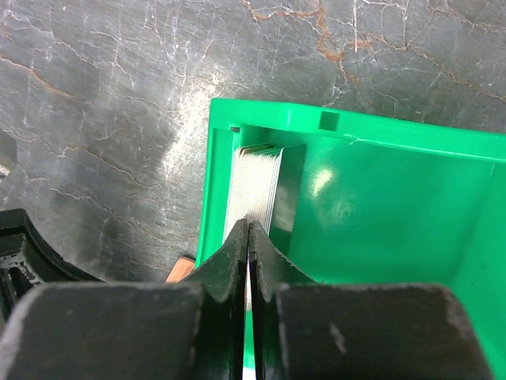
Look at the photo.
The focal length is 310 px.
(1) how far away is the green plastic bin at pixel (403,198) from the camera in this shot
[cm]
Solution: 19.6
(2) Looking at the gripper, is the green plastic bin at pixel (403,198) off to its left or its right?
Solution: right
